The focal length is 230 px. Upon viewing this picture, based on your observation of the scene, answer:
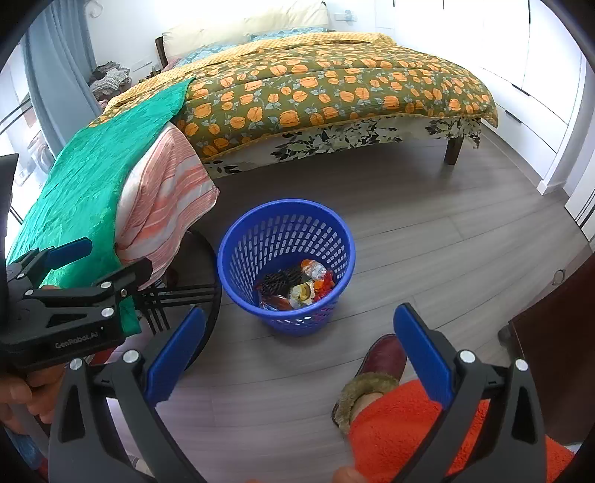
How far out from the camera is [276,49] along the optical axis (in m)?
0.851

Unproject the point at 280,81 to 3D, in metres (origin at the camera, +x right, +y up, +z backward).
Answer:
(-0.047, 0.441, -0.498)

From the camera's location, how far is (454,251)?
63.2 centimetres

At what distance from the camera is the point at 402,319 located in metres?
0.101

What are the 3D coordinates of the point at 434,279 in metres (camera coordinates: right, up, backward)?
(0.407, -0.102, -0.590)

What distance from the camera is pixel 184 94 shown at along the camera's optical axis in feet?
1.572

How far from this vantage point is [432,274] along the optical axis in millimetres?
601

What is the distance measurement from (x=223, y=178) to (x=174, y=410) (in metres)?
0.909

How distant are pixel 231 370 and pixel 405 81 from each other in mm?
959

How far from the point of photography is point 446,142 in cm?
99.7

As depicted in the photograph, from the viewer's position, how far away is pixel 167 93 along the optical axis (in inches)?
20.38

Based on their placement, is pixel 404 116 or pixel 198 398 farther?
pixel 404 116

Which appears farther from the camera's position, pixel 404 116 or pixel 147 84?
pixel 147 84

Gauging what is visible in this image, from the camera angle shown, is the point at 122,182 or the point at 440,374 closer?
the point at 440,374

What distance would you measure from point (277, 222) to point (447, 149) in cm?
92.8

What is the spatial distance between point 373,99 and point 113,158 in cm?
63.2

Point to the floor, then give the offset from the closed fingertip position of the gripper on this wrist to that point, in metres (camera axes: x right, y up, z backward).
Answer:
[427,237], offset (0.427, 0.062, -0.544)

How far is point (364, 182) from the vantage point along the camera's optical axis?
84.5 cm
